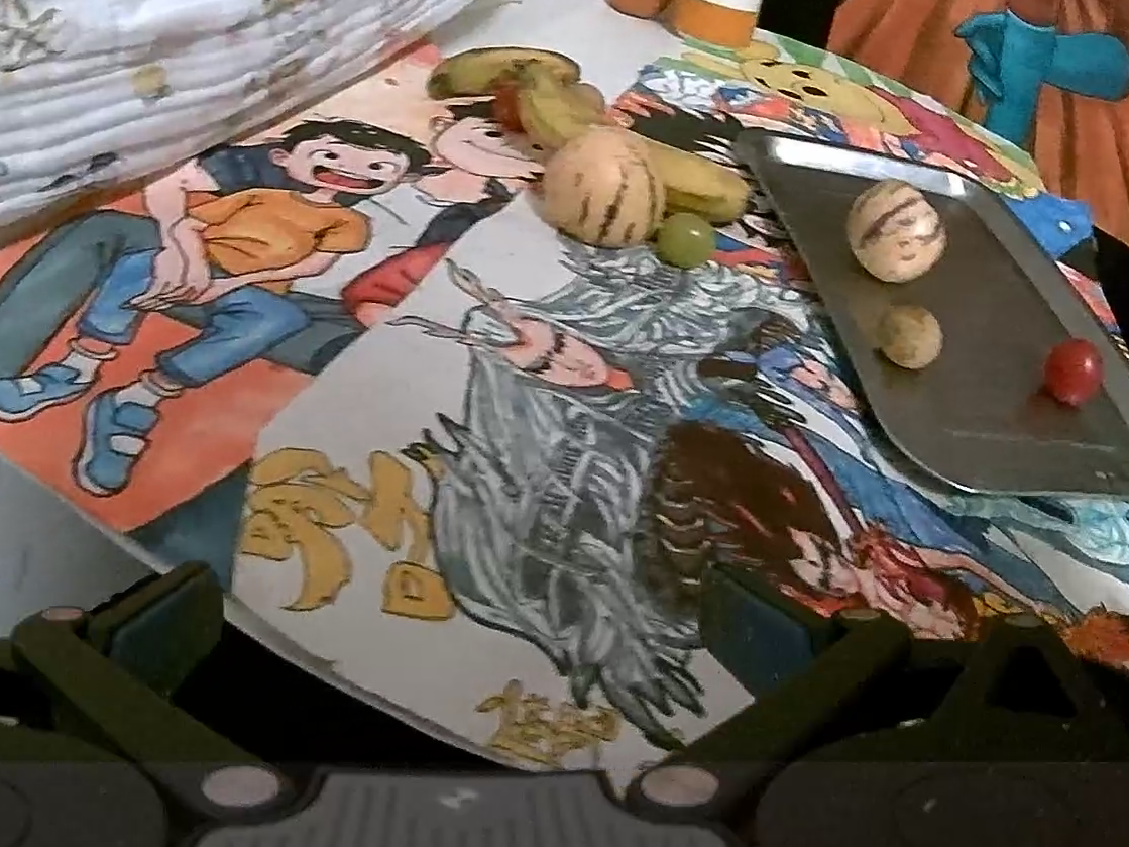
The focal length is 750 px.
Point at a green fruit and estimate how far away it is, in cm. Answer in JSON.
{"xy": [685, 241], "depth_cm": 30.8}
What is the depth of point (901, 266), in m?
0.315
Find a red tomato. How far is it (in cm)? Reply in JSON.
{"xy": [1071, 374], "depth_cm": 26.4}
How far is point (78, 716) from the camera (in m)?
0.069
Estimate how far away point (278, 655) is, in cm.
16.2
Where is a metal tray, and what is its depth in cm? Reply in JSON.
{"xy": [977, 419], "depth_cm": 26.5}
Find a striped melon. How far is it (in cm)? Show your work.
Location: (601, 187)
Opposite edges: (541, 187), (664, 187)
Size in the image = 664 - 541 = 123 px
True size ≈ 5.3 cm
Depth = focal length × true size / size in the image = 750 × 5.3 / 123 = 32.3 cm
